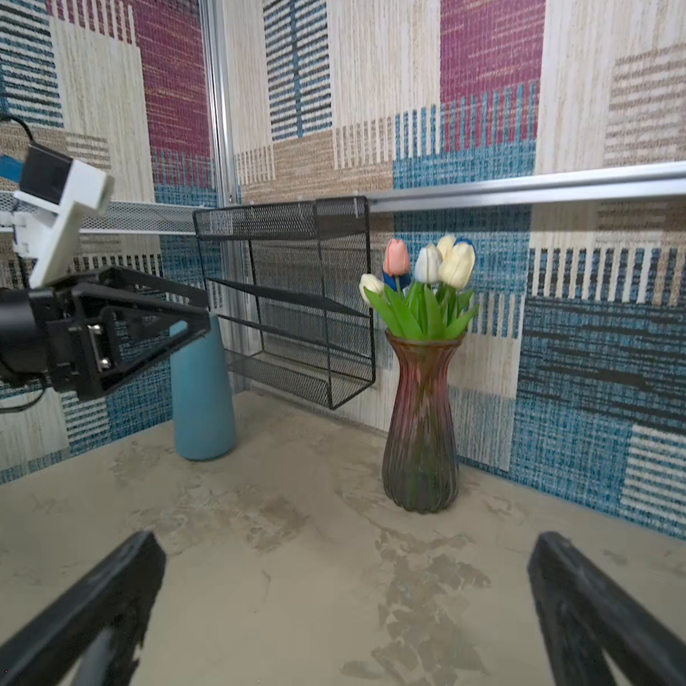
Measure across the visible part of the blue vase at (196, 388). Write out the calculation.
Physical span ≈ 8.7 cm
Edge pixels: (171, 391), (229, 385)
Span in pixels = √((229 − 171)² + (391 − 385)²) = 58 px
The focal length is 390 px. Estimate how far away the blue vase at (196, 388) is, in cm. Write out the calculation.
Depth = focal length × physical span / span in pixels = 390 × 8.7 / 58 = 58.5 cm
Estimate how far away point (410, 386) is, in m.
0.482
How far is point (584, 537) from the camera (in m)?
0.450
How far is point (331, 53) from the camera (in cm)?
64.2
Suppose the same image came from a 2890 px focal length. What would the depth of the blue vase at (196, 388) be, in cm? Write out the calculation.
Depth = focal length × physical span / span in pixels = 2890 × 8.7 / 58 = 433.5 cm
